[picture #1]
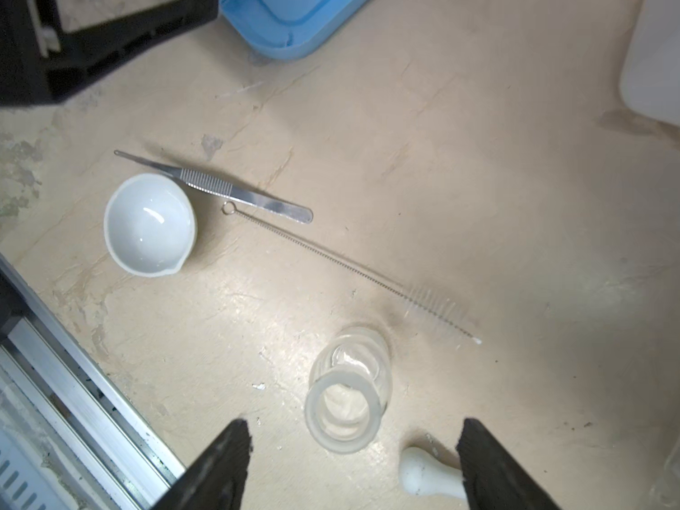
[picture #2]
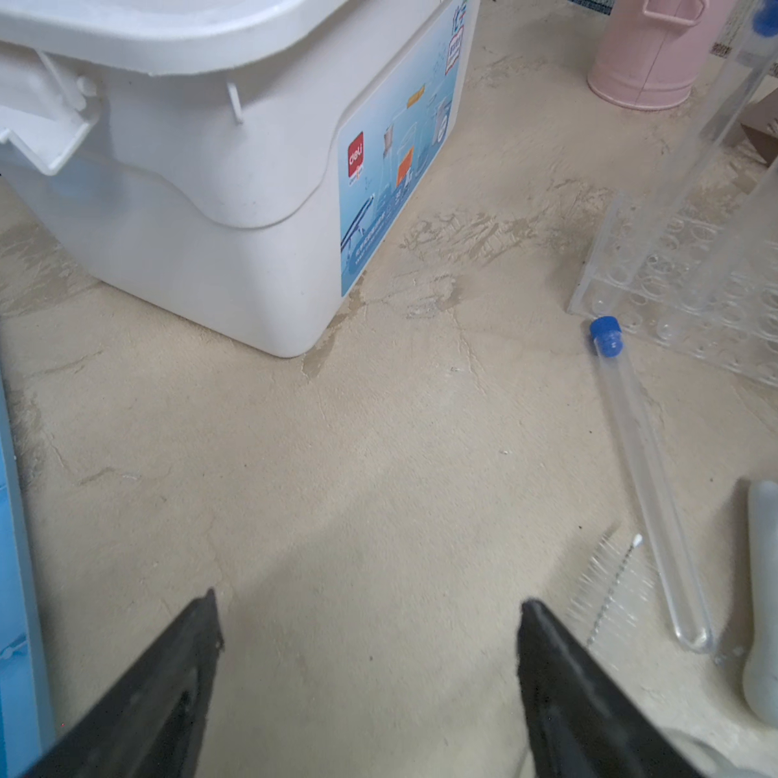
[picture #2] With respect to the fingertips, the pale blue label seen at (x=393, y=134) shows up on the right side of the frame.
